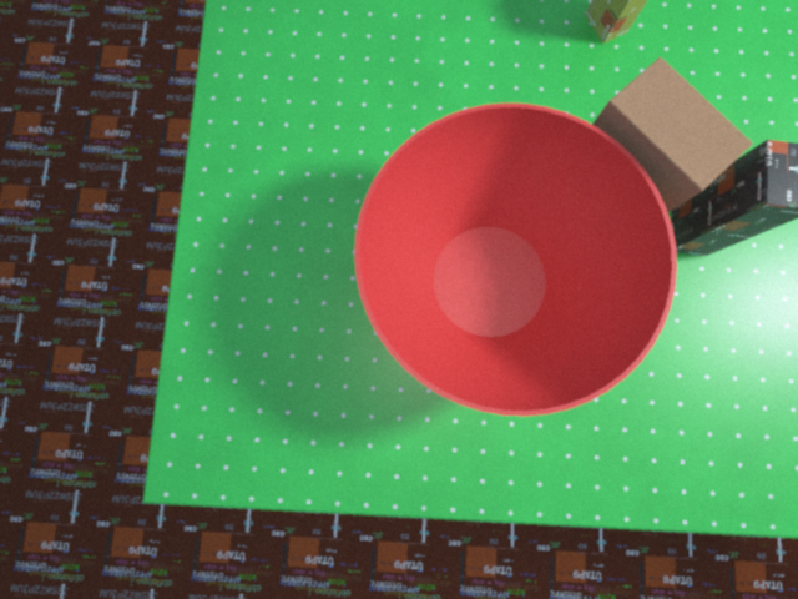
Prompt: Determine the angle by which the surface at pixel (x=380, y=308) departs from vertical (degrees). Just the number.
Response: 20

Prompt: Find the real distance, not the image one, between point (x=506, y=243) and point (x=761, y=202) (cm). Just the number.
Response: 19.8

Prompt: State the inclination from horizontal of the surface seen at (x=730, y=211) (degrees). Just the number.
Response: 90

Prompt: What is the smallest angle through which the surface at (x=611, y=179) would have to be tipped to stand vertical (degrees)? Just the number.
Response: 20

